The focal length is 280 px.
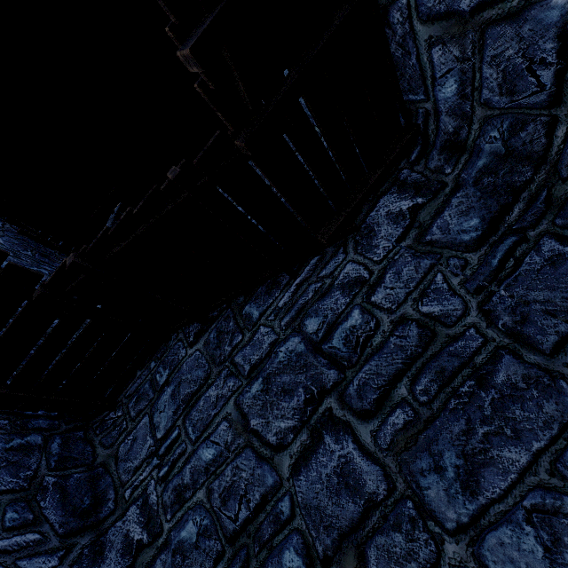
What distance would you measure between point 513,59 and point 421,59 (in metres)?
0.72

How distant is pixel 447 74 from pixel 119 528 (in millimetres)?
5735

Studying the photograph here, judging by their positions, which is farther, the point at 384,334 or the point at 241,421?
the point at 241,421

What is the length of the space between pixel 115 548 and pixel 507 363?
14.3 feet

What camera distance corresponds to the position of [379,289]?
2.80 meters

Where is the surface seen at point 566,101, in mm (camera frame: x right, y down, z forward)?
(1986, -1281, 1995)

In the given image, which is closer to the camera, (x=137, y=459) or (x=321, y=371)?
(x=321, y=371)

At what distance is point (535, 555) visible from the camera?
160 centimetres

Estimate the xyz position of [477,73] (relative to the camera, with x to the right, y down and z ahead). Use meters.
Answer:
(1.52, -1.66, 2.24)

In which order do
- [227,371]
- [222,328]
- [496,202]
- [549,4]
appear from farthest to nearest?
[222,328]
[227,371]
[496,202]
[549,4]

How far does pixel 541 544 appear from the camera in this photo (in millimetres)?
1601

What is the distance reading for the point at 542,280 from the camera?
211 centimetres

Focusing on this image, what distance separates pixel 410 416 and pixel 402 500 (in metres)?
0.56

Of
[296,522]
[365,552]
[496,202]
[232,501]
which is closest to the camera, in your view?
[365,552]

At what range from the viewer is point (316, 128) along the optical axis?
438 cm

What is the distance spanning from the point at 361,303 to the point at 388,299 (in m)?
0.26

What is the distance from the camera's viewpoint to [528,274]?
2174mm

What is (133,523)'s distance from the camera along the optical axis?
3246 mm

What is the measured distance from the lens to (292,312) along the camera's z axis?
327 cm

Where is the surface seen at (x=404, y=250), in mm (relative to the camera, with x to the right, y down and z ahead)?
(1198, -332, 2830)

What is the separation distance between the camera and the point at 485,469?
1.85 metres

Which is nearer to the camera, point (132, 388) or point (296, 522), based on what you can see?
point (296, 522)

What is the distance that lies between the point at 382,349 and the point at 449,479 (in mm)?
992
